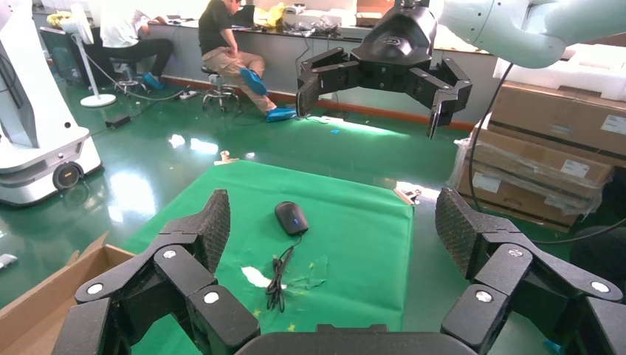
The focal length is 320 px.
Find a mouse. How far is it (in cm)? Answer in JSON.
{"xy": [291, 217], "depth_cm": 73.2}
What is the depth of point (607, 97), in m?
1.464
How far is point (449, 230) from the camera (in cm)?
14.1
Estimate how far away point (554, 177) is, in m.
1.579
